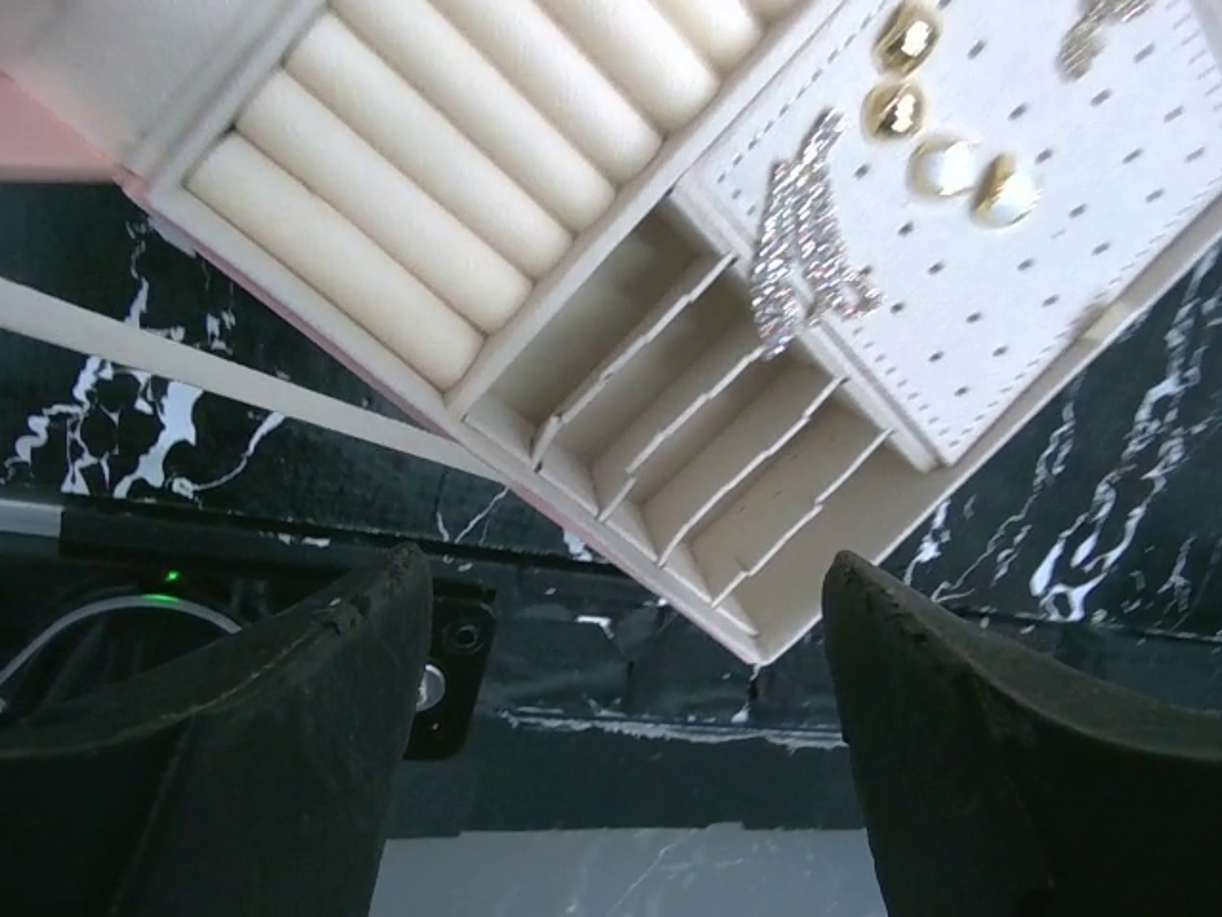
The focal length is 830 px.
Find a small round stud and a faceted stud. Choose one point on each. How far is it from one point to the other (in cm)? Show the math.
Small round stud: at (946, 167), depth: about 16.6 cm
Faceted stud: at (1007, 195), depth: about 17.2 cm
Difference across the image: about 1.6 cm
Depth difference = 17.2 - 16.6 = 0.6 cm
Straight-line distance = sqrt(difference across the image^2 + depth difference^2) = sqrt(1.6^2 + 0.6^2) = 1.7 cm
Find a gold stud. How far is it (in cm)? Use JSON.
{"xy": [896, 104], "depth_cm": 16.0}
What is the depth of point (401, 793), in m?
0.302
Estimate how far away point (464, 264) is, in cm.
15.9
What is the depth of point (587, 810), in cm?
33.2
